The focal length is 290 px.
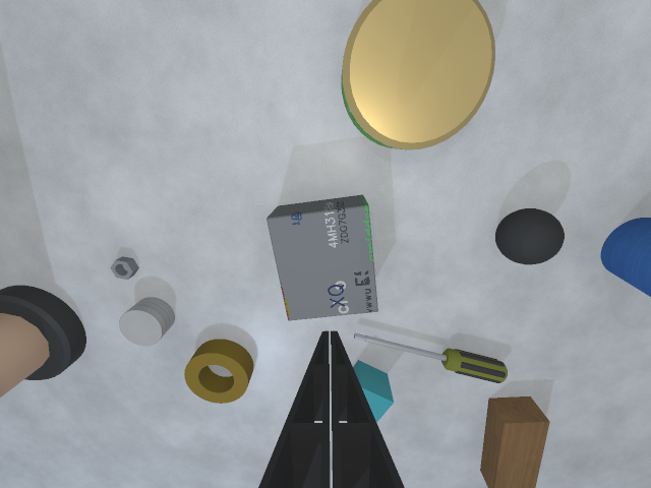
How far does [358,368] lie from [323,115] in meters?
0.213

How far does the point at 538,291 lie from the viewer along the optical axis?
23.8cm

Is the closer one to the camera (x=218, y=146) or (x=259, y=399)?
(x=218, y=146)

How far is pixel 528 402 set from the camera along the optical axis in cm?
26.9

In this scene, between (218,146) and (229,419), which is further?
(229,419)

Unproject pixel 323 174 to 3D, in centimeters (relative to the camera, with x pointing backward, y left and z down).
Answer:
(-21.2, 0.1, -5.2)

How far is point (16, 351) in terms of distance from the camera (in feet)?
0.734

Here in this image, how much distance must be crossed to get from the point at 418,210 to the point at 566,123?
0.112 m

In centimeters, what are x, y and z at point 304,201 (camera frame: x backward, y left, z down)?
(-21.9, 1.6, -3.2)

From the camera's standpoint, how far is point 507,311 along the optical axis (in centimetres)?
24.5

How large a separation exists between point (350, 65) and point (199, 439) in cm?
37.7

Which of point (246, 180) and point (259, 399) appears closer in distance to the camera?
point (246, 180)

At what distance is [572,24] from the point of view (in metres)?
0.177

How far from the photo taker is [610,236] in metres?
0.219

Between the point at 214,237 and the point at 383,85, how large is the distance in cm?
16.5

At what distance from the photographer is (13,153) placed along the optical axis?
0.214m

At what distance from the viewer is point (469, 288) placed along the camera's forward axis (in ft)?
0.784
